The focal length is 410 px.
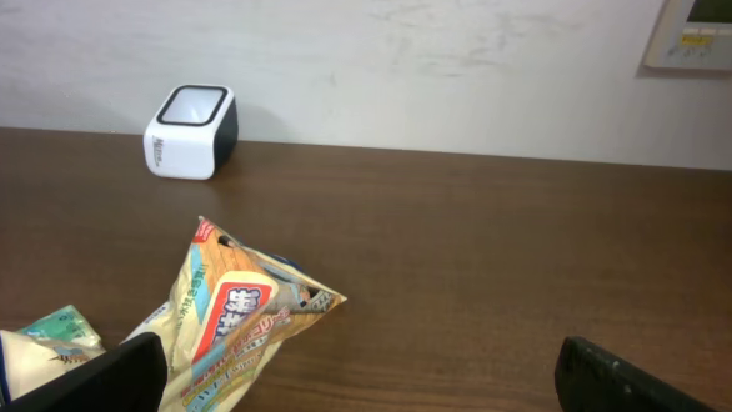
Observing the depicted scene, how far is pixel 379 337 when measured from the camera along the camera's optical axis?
0.305 m

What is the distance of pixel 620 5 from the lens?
0.508 metres

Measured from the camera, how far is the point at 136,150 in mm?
580

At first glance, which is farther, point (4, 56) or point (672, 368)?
point (4, 56)

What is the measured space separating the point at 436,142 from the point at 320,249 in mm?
298

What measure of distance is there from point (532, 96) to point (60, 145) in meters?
0.684

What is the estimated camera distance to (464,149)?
0.616 metres

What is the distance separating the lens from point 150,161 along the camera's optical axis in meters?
0.498

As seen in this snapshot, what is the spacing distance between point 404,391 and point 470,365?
5.4 cm

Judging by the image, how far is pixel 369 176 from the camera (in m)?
0.537

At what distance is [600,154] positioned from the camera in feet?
1.992

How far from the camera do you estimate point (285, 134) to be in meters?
0.621

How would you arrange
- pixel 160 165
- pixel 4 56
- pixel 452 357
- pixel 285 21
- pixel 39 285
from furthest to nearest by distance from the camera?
1. pixel 4 56
2. pixel 285 21
3. pixel 160 165
4. pixel 39 285
5. pixel 452 357

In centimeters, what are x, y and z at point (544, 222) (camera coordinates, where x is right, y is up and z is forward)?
(20.0, -1.9, 45.8)

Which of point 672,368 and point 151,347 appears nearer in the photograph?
point 151,347

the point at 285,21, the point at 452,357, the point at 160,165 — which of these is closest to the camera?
the point at 452,357

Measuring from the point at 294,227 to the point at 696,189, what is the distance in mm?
541

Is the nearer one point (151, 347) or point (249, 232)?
point (151, 347)

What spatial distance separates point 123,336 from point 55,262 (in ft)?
0.426

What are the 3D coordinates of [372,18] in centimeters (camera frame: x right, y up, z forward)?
(0.9, 24.7, 53.2)

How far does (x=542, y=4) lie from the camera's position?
0.513 m

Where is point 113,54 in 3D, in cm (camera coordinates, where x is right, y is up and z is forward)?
(-36.5, 21.9, 57.4)

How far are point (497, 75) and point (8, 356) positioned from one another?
57.0 centimetres
